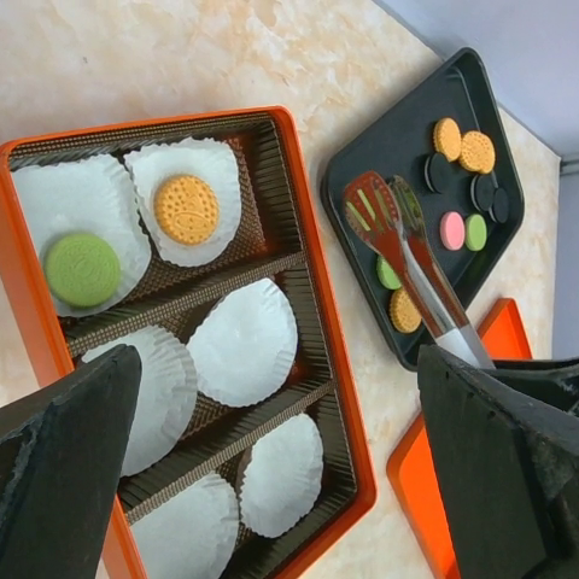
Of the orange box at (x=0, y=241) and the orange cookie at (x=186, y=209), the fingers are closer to the orange box.
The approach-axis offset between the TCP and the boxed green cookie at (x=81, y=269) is twelve centimetres.
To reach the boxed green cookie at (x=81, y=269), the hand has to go left.
